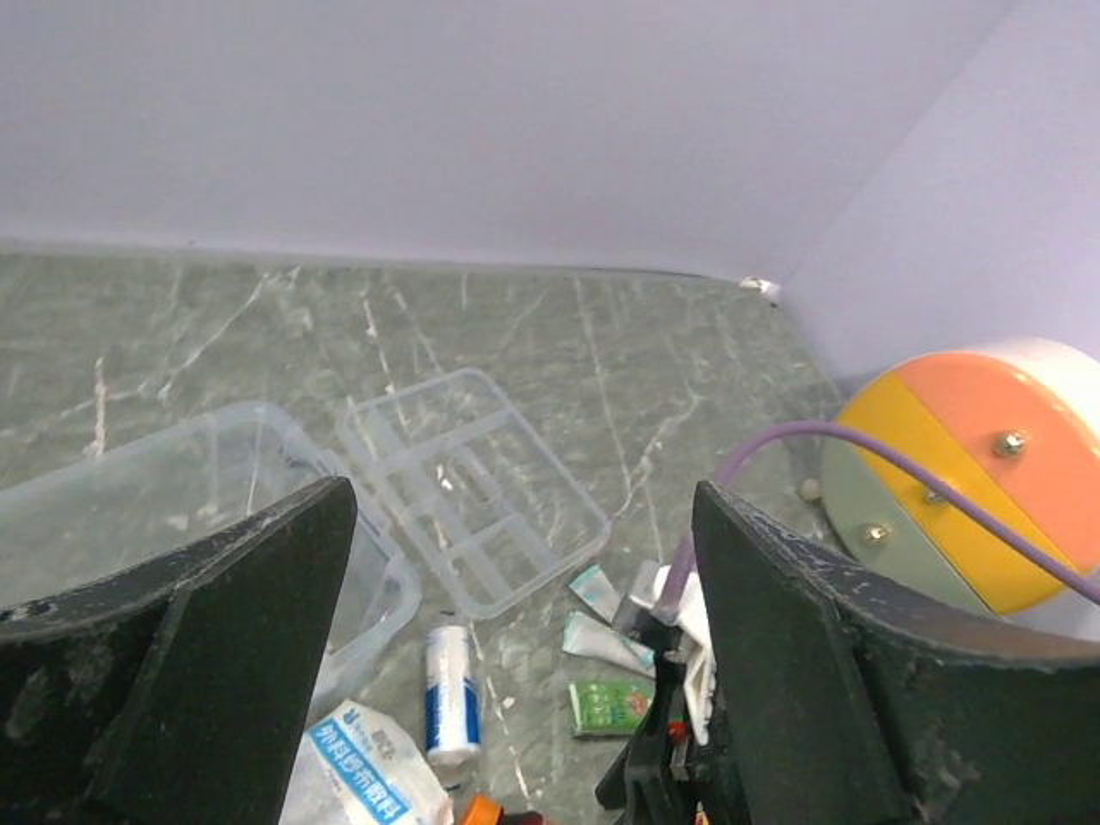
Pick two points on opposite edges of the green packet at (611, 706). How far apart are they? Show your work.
Physical size ≈ 3.5 cm
Opposite edges: (611, 681), (611, 734)
Apparent size = 734 - 681 = 53 px
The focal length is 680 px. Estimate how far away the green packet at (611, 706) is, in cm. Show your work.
Distance from the camera = focal length · physical size / apparent size = 680 · 3.5 / 53 = 44.9 cm
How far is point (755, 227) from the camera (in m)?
0.92
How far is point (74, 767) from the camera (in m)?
0.07
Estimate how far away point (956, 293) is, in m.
0.82
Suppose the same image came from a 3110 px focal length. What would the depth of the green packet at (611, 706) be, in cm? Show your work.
Distance from the camera = focal length · physical size / apparent size = 3110 · 3.5 / 53 = 205.4 cm
